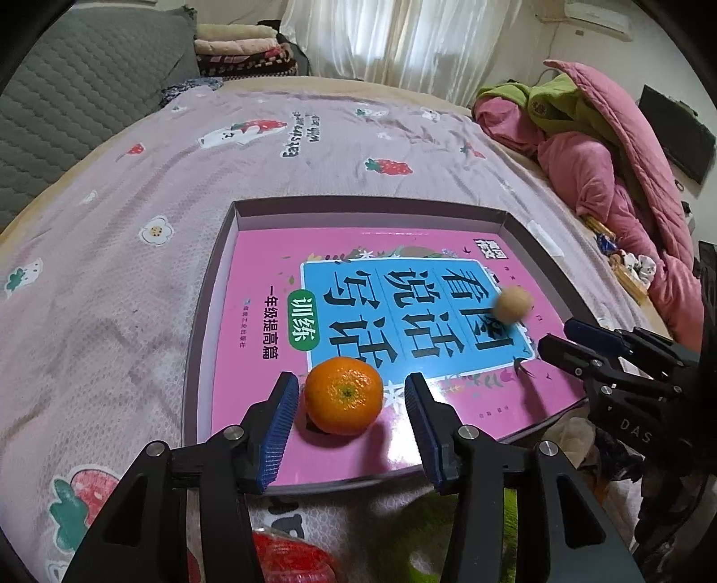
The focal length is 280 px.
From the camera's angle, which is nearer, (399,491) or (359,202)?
(399,491)

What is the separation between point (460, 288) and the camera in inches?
8.68

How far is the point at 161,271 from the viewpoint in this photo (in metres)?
0.185

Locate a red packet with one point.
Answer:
(291, 559)

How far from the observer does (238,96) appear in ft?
1.925

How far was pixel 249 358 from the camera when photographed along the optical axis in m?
0.156

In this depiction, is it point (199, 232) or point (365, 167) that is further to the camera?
point (365, 167)

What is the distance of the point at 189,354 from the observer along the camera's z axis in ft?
0.401

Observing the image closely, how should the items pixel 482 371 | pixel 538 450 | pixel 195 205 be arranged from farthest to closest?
pixel 195 205
pixel 482 371
pixel 538 450

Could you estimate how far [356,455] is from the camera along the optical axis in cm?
12.8

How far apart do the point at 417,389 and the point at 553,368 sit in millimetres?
152

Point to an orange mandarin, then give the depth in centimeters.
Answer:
(344,396), 11.9 centimeters

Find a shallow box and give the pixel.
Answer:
(215, 251)

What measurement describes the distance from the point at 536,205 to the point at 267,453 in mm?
525

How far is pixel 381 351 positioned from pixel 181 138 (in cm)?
49.9

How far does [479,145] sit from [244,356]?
27.30 inches

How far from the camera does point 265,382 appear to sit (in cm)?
14.8

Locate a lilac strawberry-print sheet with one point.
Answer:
(112, 278)

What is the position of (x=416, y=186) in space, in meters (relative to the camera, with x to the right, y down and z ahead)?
(0.084, -0.163, 0.342)

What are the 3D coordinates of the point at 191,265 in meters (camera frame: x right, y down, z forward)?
(-0.133, -0.034, 0.196)

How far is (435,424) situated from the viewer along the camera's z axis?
0.264ft
